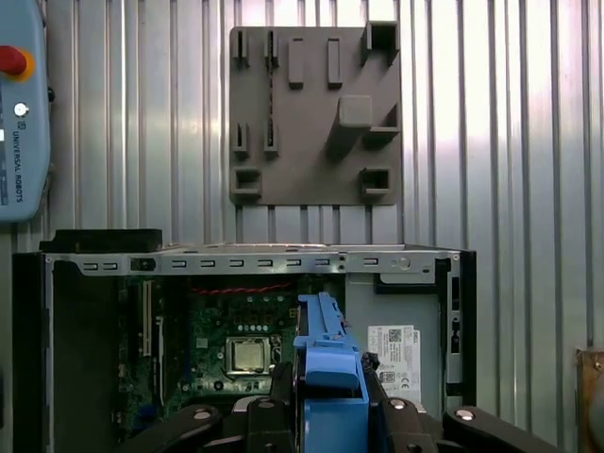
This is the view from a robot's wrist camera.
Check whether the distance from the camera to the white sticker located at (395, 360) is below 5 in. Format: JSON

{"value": false}

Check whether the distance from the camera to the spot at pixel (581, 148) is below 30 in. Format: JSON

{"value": true}

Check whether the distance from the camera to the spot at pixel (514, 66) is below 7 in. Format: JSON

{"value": false}

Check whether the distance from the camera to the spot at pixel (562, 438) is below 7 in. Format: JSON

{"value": false}

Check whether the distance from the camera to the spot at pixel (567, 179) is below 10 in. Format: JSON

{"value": false}

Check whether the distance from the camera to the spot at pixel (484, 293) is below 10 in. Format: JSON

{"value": false}

